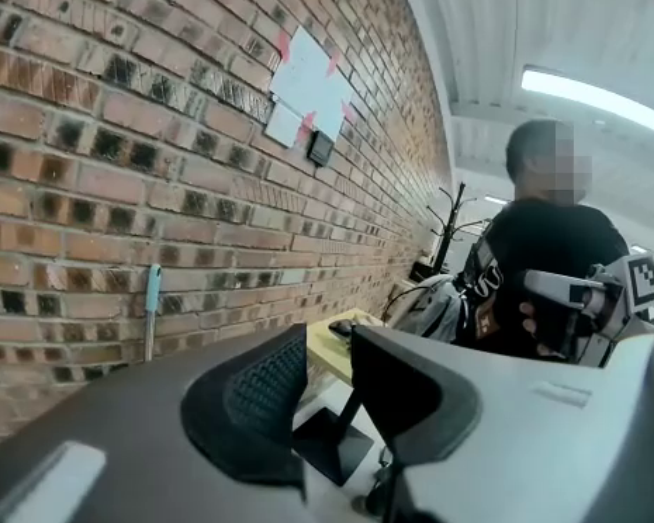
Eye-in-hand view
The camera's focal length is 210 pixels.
Please determine whether the teal mop handle at (152,307) is closer to the camera than the spot at pixel (338,272).
Answer: Yes
how far away is the spot at pixel (272,397) from the camera in this shot
Give it in inches. A rough figure will do.
Answer: Approx. 3 in
How far is the teal mop handle at (152,307) to the spot at pixel (338,272)? Give it in inches. A rough figure will do.
Answer: Approx. 29 in
Depth check: which is nearer the camera, the spot at pixel (255,326) or the spot at pixel (232,256)?
Answer: The spot at pixel (232,256)
In this picture, how far from the camera is the spot at pixel (357,28)? Give it in inches. A rough figure will do.
Answer: Approx. 18 in
How far is the spot at pixel (266,165) away from the spot at pixel (265,132)? Give it in inches. A rough figure will do.
Answer: Approx. 3 in
